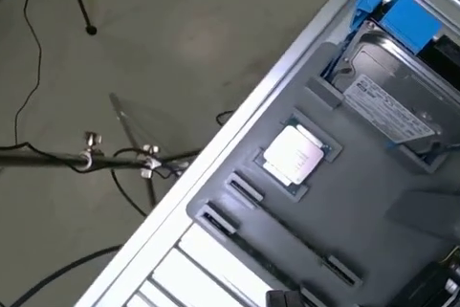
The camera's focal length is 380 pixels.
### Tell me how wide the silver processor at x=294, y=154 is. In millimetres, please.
Just about 43 mm.

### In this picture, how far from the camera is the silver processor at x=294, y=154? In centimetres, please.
The silver processor at x=294, y=154 sits about 33.0 cm away.

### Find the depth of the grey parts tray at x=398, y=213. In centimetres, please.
I'd say 31.8 cm.

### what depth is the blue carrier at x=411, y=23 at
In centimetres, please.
Close to 19.2 cm.

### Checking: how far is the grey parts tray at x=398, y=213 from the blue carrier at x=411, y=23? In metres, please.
About 0.176 m apart.

